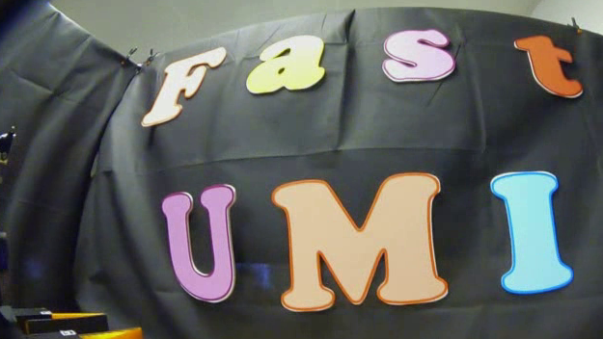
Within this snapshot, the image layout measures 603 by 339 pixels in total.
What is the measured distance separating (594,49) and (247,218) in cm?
112.3

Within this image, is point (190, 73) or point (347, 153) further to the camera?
point (190, 73)

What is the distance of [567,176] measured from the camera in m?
0.490

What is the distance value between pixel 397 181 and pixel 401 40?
46.5 centimetres

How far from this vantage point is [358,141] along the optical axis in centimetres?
68.0

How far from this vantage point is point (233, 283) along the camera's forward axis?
678 millimetres

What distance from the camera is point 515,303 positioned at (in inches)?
17.47

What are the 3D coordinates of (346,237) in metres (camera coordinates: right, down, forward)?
(0.092, 0.158, 0.619)

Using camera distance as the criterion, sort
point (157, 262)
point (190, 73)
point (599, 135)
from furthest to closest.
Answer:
point (190, 73)
point (157, 262)
point (599, 135)

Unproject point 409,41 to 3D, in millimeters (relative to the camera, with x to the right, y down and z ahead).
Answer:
(253, -411, 753)

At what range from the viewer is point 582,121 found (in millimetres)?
514

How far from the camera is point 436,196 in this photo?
0.585 meters

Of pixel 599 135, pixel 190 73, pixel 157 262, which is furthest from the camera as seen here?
pixel 190 73

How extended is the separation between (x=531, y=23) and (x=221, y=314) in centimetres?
125.5

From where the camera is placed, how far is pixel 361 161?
0.661 metres

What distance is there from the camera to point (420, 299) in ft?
1.732

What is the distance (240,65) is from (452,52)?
59.7 cm

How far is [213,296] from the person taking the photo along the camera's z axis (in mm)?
686

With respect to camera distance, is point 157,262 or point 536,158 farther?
point 157,262

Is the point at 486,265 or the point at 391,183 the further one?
the point at 391,183

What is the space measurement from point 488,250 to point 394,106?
1.389ft

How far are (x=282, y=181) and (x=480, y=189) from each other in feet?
1.431

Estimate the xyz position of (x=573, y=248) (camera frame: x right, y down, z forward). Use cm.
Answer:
(54.6, 16.0, 42.9)
